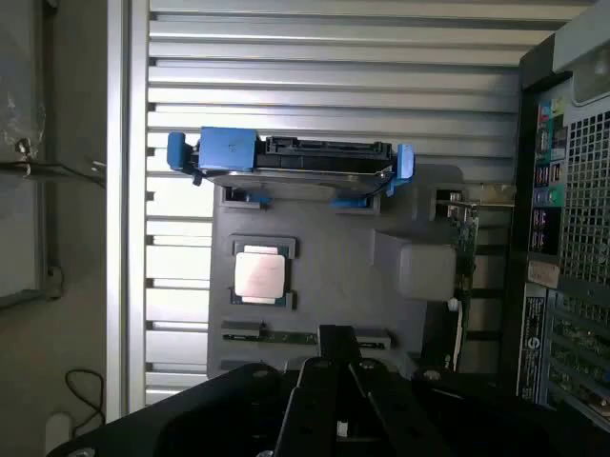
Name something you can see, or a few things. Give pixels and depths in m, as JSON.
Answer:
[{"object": "ram", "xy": [272, 335], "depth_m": 0.333}, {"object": "grey holder tray", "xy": [363, 258], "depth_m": 0.330}, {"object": "processor chip", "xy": [260, 273], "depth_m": 0.318}]

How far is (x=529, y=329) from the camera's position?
0.319 m

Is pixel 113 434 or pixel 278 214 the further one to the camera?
pixel 278 214

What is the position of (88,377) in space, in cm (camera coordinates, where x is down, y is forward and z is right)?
(47.2, 121.1, -70.5)

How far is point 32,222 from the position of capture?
108.2cm

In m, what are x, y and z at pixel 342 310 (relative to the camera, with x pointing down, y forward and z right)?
(0.069, 0.332, 0.034)

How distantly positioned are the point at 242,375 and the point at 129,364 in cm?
30.0

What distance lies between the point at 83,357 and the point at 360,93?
127.9 cm

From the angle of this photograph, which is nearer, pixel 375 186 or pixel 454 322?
pixel 375 186

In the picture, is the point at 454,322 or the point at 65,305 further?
the point at 65,305

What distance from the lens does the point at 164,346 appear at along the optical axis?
1.135ft

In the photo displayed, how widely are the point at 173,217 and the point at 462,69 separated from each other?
0.949 feet

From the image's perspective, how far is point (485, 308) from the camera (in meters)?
0.337

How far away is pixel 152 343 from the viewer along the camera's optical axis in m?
0.346

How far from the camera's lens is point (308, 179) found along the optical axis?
188mm

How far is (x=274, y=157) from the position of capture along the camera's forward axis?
0.181 metres

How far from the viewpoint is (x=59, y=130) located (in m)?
1.155

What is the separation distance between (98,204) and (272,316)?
1.057m
